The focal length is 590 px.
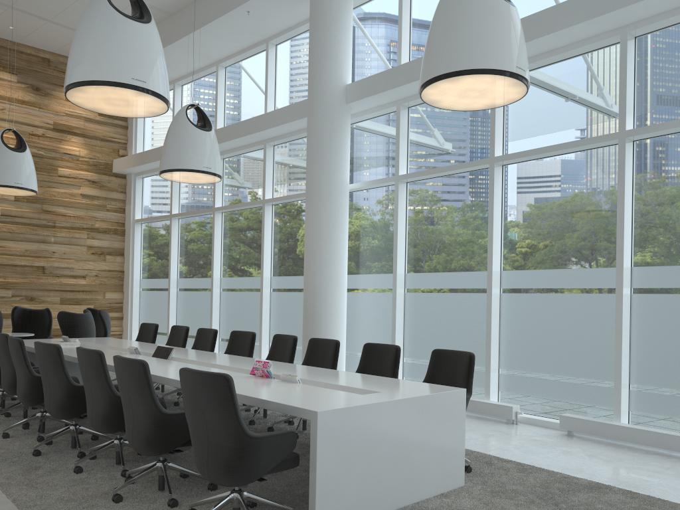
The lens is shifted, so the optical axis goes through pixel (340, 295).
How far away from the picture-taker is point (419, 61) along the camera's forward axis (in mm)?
7700

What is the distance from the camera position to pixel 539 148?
22.3 feet

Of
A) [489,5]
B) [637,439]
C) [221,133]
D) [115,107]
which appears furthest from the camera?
[221,133]

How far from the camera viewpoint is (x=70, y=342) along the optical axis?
756cm

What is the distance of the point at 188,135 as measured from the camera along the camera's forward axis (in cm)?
804

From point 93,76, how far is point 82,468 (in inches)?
123

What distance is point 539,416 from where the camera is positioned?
22.7ft

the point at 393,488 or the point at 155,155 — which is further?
the point at 155,155

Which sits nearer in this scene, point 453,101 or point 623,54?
point 453,101

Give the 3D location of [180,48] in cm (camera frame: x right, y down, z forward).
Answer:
(-306, -474, 1129)

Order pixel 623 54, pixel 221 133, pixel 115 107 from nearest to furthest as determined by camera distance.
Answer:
pixel 115 107, pixel 623 54, pixel 221 133

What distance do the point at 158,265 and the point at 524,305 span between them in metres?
9.08

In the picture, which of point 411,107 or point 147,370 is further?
point 411,107

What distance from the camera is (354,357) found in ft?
30.3

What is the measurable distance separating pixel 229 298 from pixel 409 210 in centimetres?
470

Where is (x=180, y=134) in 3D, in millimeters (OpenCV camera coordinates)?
(-2183, -2205, 8048)

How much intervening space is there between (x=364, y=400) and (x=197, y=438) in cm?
106

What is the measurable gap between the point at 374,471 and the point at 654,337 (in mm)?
3766

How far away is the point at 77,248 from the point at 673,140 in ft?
39.1

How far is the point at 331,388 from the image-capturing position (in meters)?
4.52

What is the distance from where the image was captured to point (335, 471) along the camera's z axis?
3.49m

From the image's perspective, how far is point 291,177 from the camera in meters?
10.4

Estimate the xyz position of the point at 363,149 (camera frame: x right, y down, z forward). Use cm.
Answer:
(37, -229, 920)
